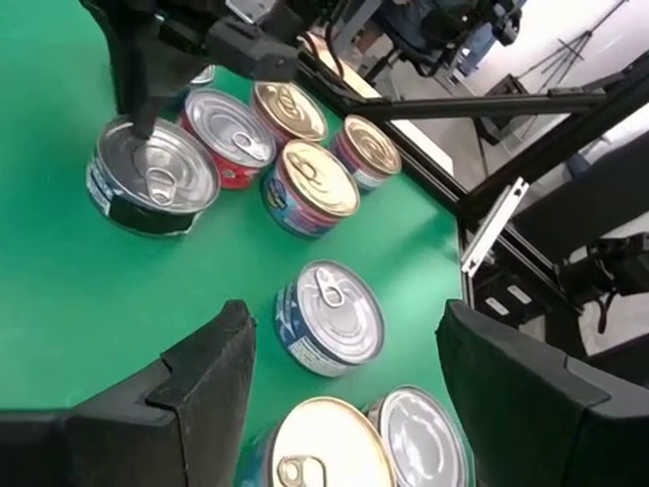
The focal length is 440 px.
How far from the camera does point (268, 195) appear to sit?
1.277ft

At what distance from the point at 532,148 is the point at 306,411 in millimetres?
503

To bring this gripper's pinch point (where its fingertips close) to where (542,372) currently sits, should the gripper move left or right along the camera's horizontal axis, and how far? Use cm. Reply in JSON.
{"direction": "right", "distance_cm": 2.9}

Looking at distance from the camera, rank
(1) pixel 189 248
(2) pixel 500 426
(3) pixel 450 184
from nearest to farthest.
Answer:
(2) pixel 500 426, (1) pixel 189 248, (3) pixel 450 184

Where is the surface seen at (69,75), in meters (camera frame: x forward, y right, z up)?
(0.332, -0.200, 0.132)

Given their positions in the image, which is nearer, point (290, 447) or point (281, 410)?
point (290, 447)

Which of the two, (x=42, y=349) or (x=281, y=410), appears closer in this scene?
(x=42, y=349)

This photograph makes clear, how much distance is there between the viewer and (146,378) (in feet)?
0.214

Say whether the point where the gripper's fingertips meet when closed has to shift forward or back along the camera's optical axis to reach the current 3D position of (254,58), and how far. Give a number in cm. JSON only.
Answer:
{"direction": "forward", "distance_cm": 12.0}

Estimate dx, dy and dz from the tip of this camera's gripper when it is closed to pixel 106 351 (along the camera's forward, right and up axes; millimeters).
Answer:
(129, -128, -40)

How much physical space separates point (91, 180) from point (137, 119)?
5.1cm

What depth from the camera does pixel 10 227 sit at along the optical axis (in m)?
0.240

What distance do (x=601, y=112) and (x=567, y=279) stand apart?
29.5 centimetres

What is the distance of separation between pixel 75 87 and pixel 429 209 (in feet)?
1.505

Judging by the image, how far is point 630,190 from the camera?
110.55 inches

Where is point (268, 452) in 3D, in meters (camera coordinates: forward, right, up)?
(0.230, -0.030, -0.111)

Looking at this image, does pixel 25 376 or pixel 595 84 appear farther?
pixel 595 84

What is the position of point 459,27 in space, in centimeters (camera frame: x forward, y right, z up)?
(196.4, 59.3, 95.5)

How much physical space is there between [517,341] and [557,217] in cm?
347.2

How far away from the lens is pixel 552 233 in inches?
122.65

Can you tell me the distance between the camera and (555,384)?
65mm

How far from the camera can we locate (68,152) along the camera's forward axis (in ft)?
0.963

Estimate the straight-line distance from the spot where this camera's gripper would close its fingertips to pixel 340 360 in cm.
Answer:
20.9

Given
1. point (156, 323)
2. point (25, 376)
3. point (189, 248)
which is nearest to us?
point (25, 376)

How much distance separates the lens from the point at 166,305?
0.279 metres

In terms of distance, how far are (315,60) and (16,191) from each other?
0.439 m

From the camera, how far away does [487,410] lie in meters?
0.083
